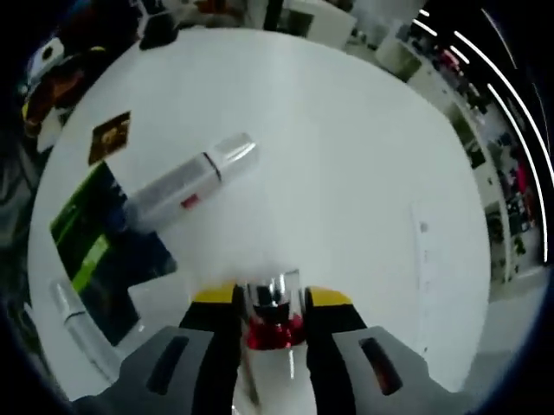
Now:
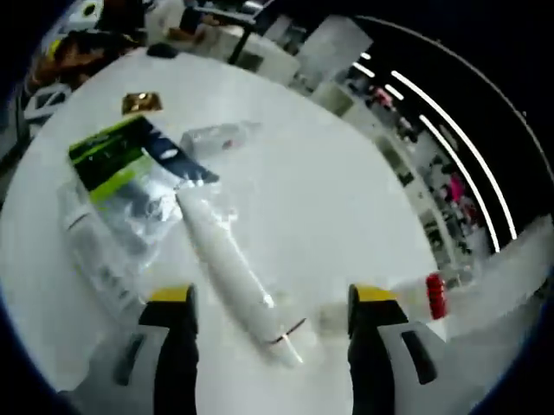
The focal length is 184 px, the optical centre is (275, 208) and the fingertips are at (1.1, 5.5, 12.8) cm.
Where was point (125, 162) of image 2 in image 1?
[87, 243]
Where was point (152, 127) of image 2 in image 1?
[113, 179]
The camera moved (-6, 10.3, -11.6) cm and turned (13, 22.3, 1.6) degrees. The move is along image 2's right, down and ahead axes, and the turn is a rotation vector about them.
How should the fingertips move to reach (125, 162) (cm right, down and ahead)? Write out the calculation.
In image 1: (87, 243)
Lens distortion: too large to triangulate
Depth by eye ≈ 13.6 cm
Right of the camera ≈ -15.3 cm
Down from the camera ≈ -4.7 cm
From the fingertips = (right, down, depth) - fingertips = (-15.3, -4.7, 13.6) - (1.1, 5.5, 12.8) = (-16.4, -10.2, 0.8) cm
Between the fingers? no
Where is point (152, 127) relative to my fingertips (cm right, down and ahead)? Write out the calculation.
In image 1: (113, 179)
Lens distortion: too large to triangulate
Depth by eye ≈ 18.2 cm
Right of the camera ≈ -15.9 cm
Down from the camera ≈ -10.5 cm
From the fingertips = (right, down, depth) - fingertips = (-15.9, -10.5, 18.2) - (1.1, 5.5, 12.8) = (-17.0, -16.0, 5.4) cm
Between the fingers? no
